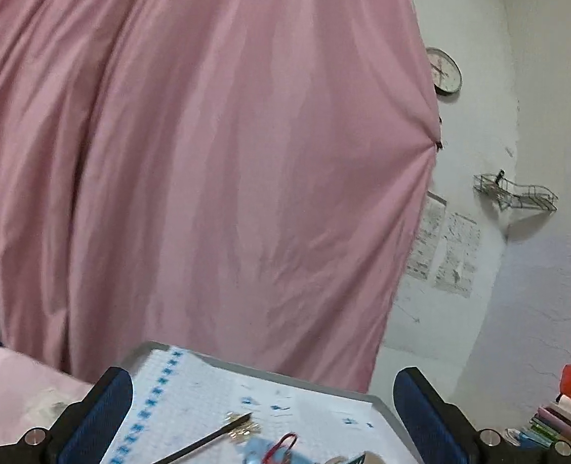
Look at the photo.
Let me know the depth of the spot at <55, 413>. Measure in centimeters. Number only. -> 18.7
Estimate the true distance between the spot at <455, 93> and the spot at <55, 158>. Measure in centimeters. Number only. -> 130.0
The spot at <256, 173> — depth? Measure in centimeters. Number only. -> 78.0
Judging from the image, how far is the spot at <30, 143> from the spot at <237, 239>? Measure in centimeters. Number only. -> 58.9
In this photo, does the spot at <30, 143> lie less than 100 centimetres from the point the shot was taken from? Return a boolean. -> true
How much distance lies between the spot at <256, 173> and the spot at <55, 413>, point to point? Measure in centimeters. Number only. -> 68.1
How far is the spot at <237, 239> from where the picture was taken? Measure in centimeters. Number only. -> 78.1
